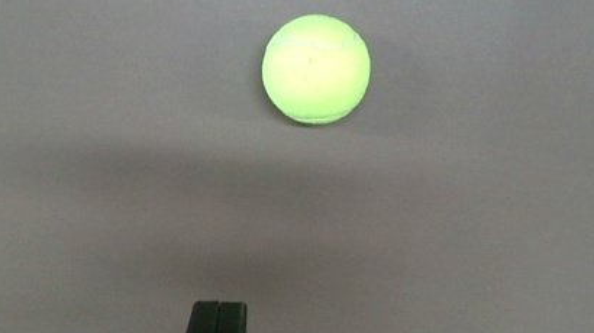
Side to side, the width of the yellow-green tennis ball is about 6.4 centimetres.
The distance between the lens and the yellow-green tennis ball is 32.5 centimetres.
